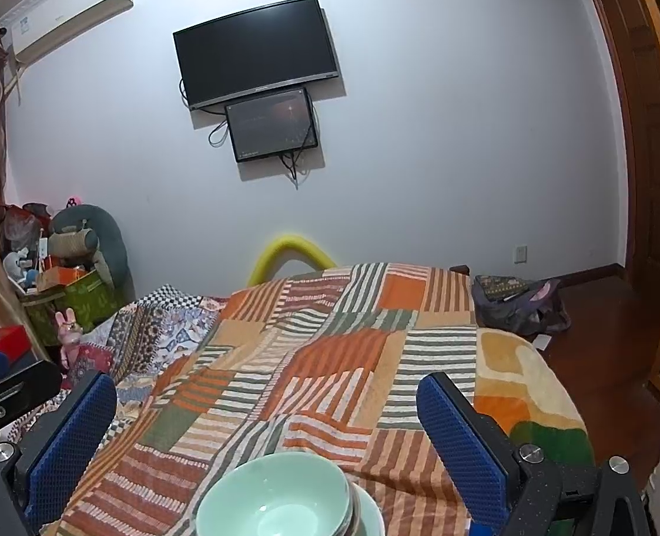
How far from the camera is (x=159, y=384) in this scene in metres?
0.803

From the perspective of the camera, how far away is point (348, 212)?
1.776 m

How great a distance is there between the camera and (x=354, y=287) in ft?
3.175

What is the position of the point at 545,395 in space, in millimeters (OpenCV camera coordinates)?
(325, 179, 444)

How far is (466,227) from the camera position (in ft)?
5.925

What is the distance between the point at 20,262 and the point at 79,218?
17.35 inches

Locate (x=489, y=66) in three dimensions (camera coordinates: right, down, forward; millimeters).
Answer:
(869, -1024, 1543)

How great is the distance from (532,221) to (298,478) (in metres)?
1.938

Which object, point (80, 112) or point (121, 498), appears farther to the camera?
point (80, 112)

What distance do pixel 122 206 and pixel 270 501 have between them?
6.137ft

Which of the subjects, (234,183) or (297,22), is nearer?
(297,22)

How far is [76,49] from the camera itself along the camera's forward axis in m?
1.435

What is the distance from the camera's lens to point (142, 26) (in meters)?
1.436

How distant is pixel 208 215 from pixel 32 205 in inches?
42.12

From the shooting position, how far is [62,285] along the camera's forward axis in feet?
4.506

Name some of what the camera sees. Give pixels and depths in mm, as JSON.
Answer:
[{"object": "dark bag", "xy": [518, 304], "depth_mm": 1481}]

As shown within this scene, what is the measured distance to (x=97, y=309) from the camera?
61.65 inches

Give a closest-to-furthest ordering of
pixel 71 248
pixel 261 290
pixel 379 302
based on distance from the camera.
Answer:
pixel 379 302 → pixel 261 290 → pixel 71 248
